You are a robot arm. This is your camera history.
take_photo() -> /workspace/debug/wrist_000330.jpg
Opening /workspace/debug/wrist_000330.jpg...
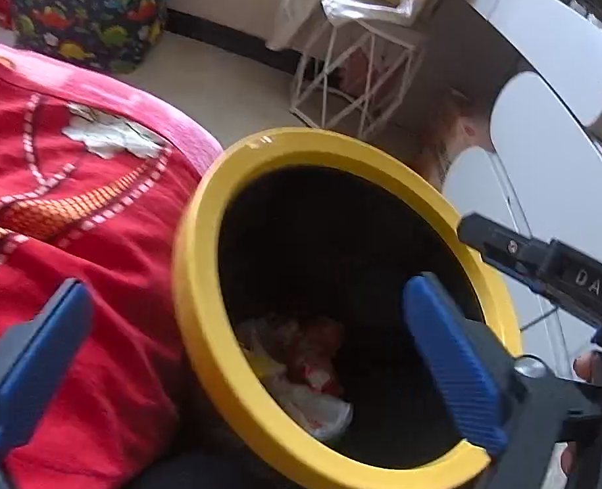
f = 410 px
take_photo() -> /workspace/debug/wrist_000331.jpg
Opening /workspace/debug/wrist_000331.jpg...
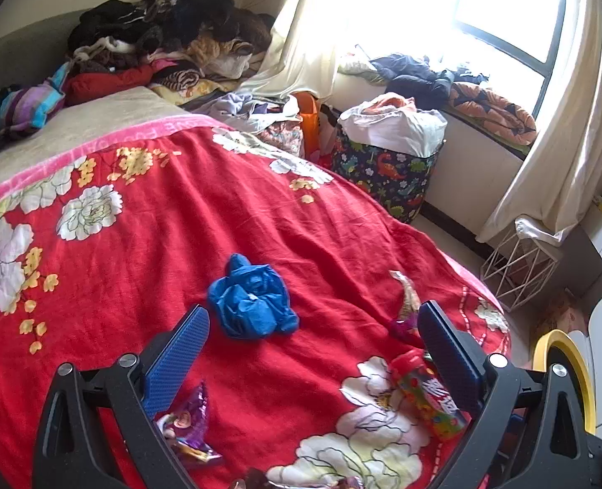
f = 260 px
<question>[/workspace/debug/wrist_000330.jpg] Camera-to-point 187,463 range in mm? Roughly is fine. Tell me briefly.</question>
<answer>Looks like 202 millimetres.</answer>
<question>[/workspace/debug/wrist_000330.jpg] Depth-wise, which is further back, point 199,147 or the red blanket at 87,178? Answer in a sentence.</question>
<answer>I'd go with point 199,147.</answer>
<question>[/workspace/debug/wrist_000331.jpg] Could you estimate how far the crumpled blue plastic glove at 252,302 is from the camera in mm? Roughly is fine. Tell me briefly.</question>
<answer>About 197 millimetres.</answer>
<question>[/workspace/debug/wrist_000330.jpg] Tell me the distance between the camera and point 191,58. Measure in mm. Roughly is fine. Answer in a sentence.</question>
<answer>Its depth is about 1285 millimetres.</answer>
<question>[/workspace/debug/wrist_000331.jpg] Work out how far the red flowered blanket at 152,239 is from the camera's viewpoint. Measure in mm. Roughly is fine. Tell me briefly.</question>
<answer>About 252 millimetres from the camera.</answer>
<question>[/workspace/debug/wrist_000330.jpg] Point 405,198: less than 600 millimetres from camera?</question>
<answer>yep</answer>
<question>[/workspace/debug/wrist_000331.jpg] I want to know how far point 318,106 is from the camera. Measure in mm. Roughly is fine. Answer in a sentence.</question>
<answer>I'd estimate 1483 millimetres.</answer>
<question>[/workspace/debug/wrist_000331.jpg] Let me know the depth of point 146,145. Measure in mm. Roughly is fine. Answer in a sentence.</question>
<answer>Its depth is about 388 millimetres.</answer>
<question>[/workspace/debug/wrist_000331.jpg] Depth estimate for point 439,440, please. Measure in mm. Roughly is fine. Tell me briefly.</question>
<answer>About 154 millimetres.</answer>
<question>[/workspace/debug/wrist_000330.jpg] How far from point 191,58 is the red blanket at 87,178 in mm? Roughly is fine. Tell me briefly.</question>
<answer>roughly 1239 millimetres</answer>
